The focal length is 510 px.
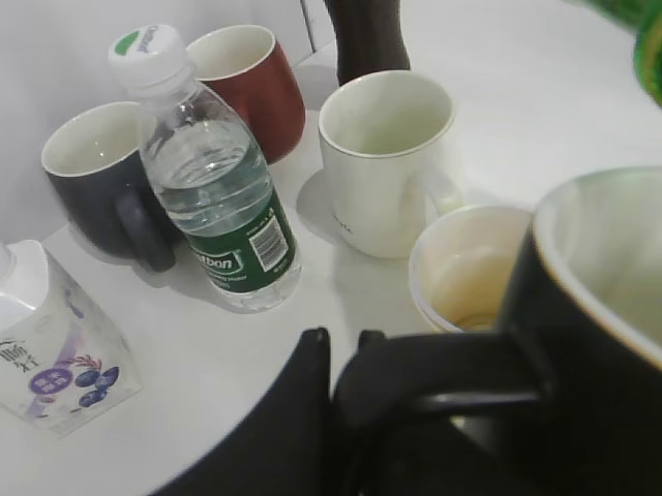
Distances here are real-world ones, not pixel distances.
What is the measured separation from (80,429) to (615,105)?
1.374ft

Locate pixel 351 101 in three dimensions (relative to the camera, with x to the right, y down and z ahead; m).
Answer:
(0.013, -0.082, 0.322)

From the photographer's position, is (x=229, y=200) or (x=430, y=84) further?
(x=430, y=84)

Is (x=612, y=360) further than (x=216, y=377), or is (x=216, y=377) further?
(x=216, y=377)

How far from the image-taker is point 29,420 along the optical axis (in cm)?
27.1

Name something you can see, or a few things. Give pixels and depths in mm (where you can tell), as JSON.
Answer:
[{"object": "dark red mug", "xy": [248, 83], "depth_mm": 362}, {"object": "clear water bottle", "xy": [207, 185]}, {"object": "white mug", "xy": [389, 156], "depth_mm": 267}, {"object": "white carton", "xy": [52, 331], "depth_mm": 244}]

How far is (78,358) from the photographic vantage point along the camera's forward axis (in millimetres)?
261

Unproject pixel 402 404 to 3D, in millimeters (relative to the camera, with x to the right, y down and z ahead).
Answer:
(10, 25, 74)

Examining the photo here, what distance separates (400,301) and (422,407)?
0.235 metres

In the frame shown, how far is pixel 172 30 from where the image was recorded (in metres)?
0.218

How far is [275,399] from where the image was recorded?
86 millimetres

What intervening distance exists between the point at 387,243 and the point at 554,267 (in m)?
0.237

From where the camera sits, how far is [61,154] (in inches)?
13.56

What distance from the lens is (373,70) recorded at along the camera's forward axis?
39.1cm

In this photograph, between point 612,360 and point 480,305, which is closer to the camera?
point 612,360

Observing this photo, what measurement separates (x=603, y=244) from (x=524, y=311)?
1.53 inches

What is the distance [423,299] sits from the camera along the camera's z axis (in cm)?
22.0

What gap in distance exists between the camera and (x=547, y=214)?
3.63 inches
